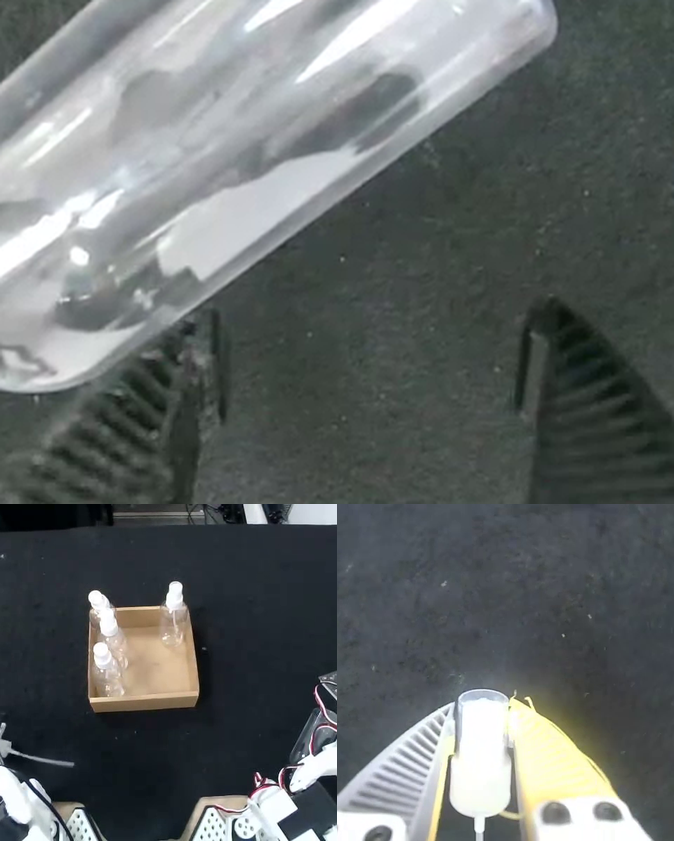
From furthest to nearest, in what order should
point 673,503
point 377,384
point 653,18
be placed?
1. point 377,384
2. point 653,18
3. point 673,503

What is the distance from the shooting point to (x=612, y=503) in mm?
93

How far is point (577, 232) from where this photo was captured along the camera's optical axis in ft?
0.485

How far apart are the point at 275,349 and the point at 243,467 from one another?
0.098 feet

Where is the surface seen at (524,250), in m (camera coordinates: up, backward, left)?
(0.000, -0.149, -0.034)

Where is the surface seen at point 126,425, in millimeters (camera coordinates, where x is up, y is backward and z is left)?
(-21, -100, 26)

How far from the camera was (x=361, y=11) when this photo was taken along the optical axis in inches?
3.96

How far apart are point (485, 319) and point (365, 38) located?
0.071 m

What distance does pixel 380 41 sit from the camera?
0.102m

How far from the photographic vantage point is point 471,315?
15.5 centimetres

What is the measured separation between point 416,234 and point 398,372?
0.031m

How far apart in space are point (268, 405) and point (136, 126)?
73 mm

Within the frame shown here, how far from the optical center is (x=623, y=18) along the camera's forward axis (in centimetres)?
13.0

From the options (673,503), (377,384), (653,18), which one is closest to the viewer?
(673,503)

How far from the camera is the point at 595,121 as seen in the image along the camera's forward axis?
0.453ft

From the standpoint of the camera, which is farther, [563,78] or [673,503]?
[563,78]

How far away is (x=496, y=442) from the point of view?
17.0 cm

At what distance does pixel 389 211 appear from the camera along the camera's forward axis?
0.469ft

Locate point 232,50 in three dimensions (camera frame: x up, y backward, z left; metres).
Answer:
(0.026, -0.105, 0.014)

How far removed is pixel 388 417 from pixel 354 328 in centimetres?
2.3

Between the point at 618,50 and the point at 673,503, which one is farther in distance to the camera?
the point at 618,50

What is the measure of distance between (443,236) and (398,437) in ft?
0.152
